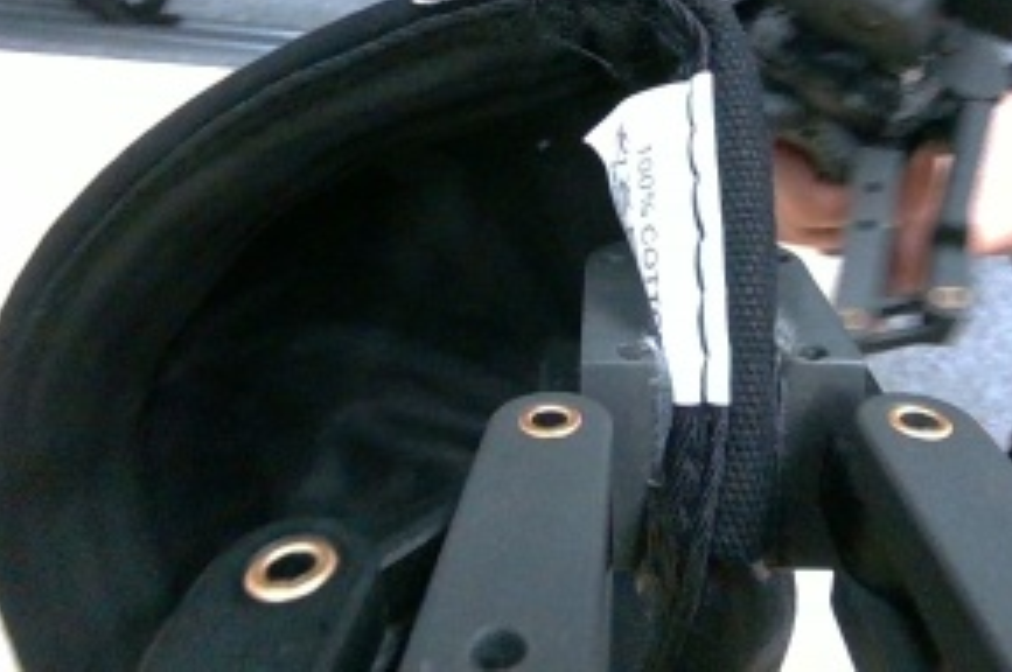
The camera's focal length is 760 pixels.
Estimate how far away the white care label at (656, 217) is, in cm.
9.1
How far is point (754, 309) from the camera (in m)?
0.087
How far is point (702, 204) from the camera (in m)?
0.089
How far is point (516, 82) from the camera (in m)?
0.110
